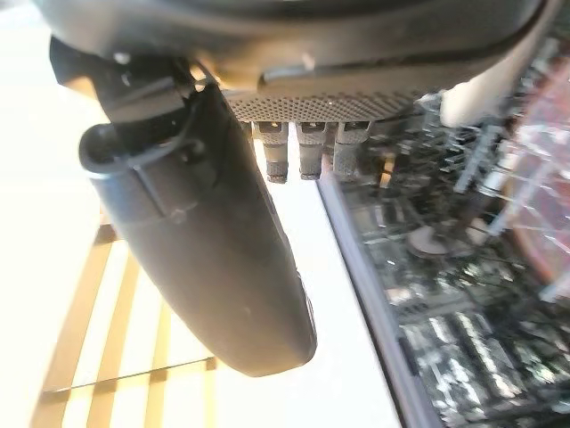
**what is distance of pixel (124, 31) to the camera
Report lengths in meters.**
0.040 m

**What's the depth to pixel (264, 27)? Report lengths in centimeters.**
4.2 cm

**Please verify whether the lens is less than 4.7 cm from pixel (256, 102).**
nope

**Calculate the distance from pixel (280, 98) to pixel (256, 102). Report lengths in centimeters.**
1.1 cm

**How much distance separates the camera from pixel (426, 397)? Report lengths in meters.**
0.210 m

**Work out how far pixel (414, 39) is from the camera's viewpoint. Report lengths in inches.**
1.7 in

